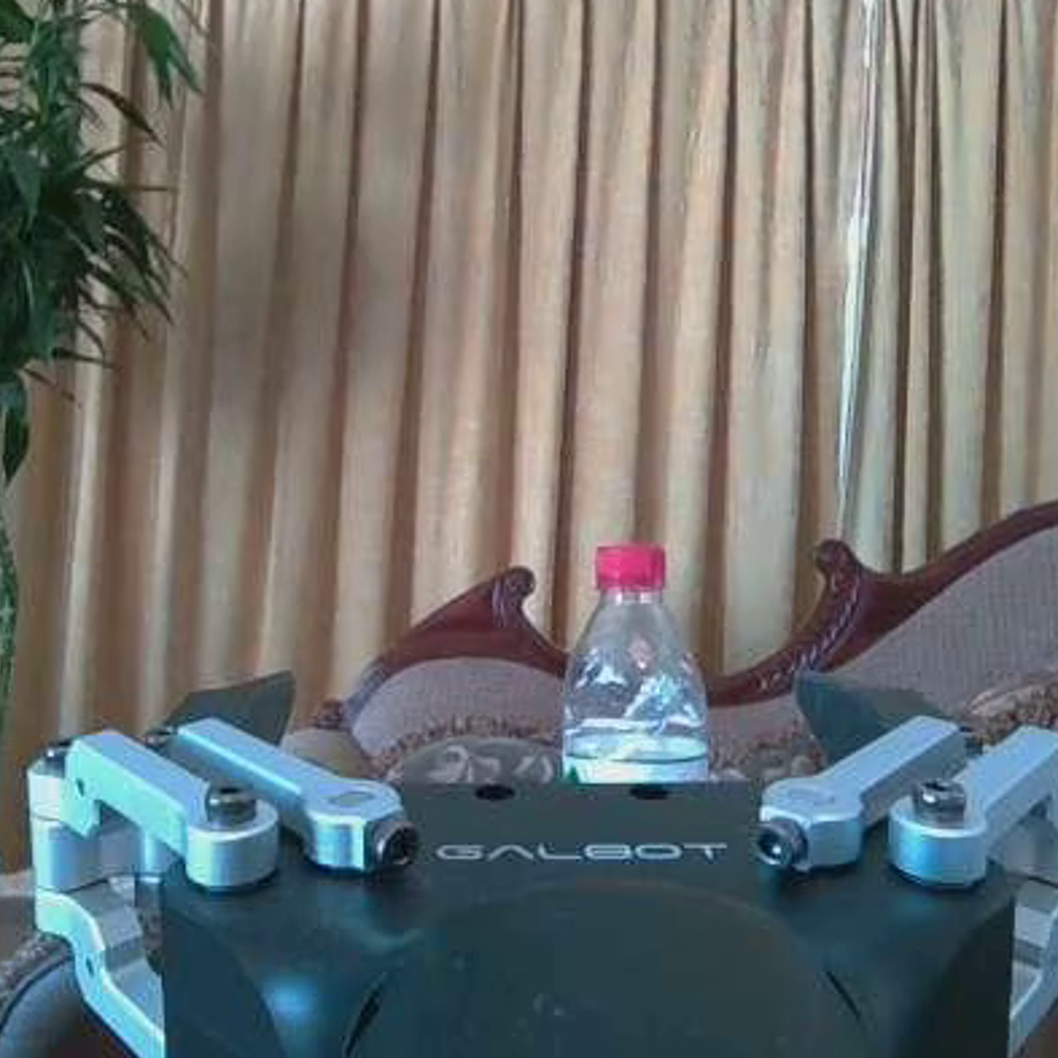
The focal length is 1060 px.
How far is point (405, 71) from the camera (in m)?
2.495
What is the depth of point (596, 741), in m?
0.453
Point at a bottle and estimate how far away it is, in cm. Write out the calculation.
Pixel: (633, 666)
Endpoints: (569, 666), (698, 666)
Apparent size = 698 - 569 = 129 px
Physical size ~ 5.8 cm
Depth = focal length * physical size / apparent size = 1060 * 5.8 / 129 = 47.7 cm
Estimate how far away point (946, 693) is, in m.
1.752
